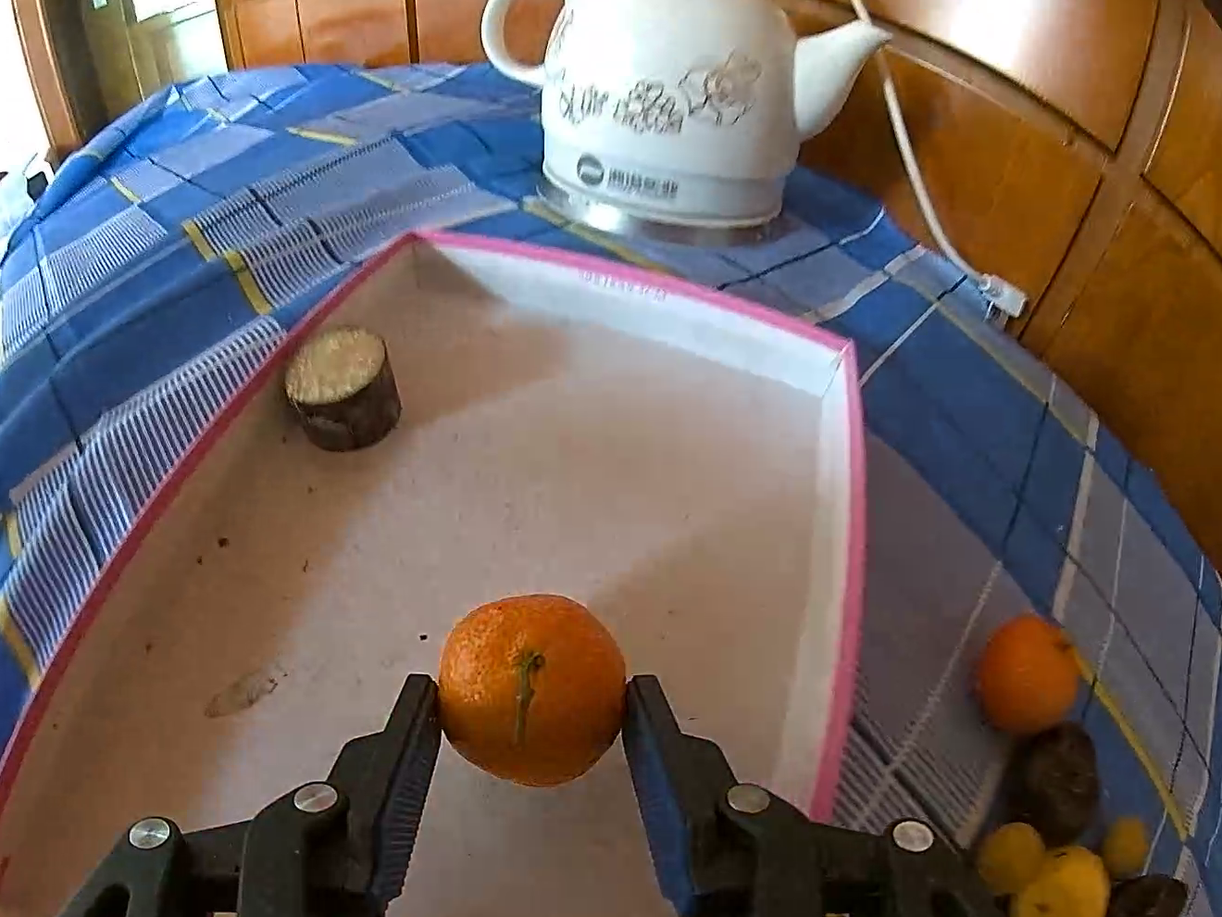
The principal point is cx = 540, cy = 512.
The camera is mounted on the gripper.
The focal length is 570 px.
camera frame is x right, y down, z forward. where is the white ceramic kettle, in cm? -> [6.3, -21.6, 19.7]
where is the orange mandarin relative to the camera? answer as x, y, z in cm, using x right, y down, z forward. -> [0.0, 3.2, 10.6]
